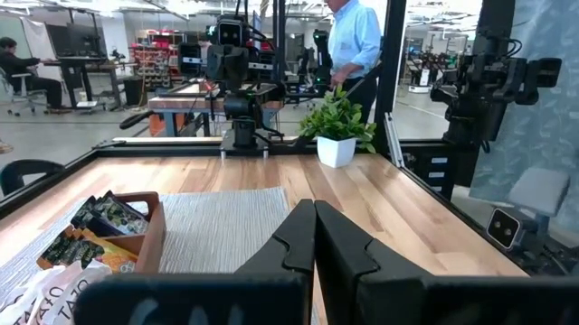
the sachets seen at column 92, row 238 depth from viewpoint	31.4 centimeters.
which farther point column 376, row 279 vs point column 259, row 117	Point column 259, row 117.
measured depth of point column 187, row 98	204.9 centimeters.
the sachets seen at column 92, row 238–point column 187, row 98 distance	189.1 centimeters.
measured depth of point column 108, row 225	33.8 centimeters.
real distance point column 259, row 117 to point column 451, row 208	47.9 centimeters.
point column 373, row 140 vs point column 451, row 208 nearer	Point column 451, row 208.
